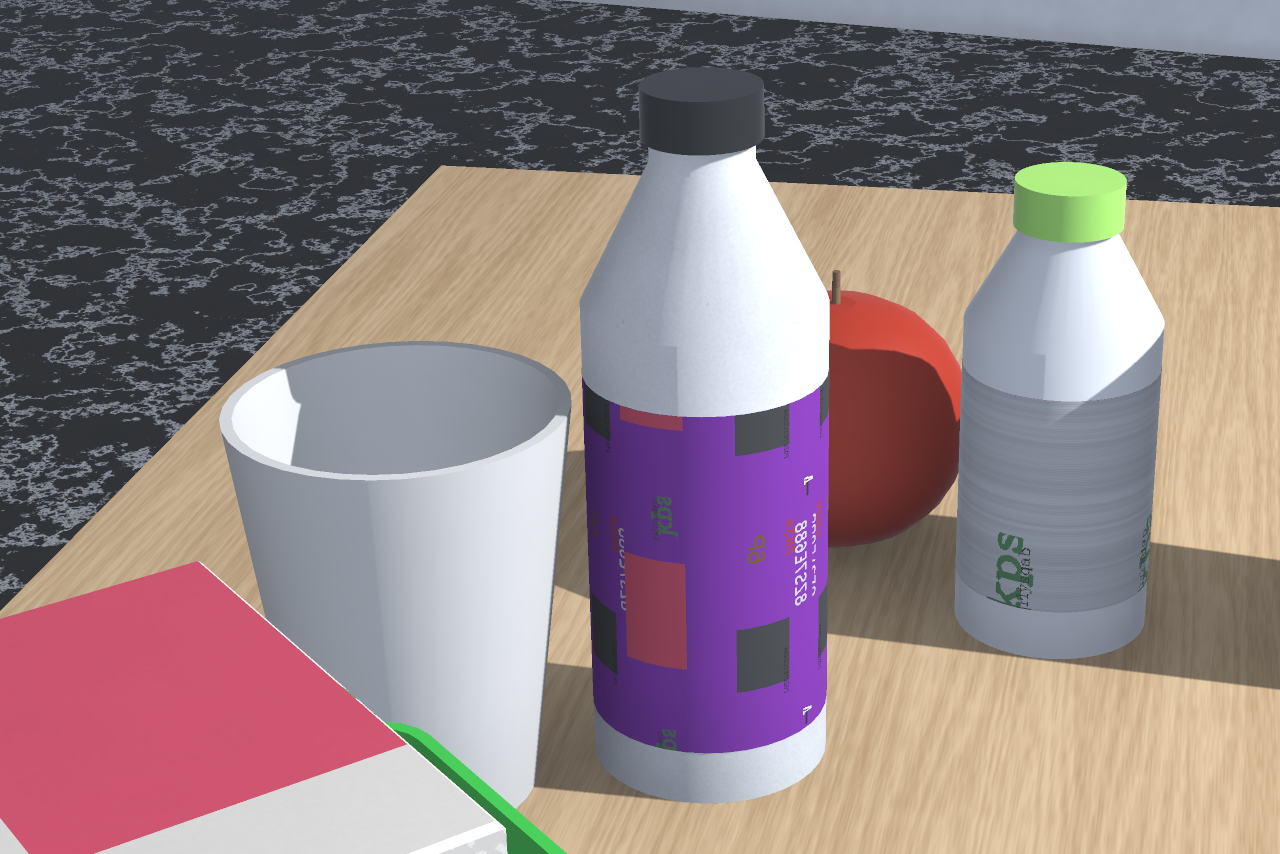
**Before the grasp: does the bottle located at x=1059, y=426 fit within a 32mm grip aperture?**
No.

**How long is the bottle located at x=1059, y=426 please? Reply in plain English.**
Around 139mm long.

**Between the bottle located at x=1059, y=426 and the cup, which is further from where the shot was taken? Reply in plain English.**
Probably the bottle.

